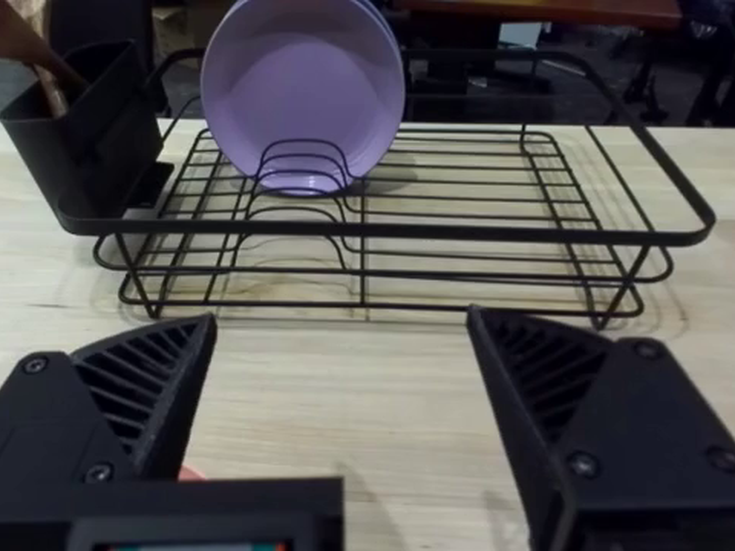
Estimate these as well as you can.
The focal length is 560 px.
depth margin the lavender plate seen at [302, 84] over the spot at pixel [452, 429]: 13.9cm
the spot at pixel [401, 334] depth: 39.0cm
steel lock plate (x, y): not in this picture
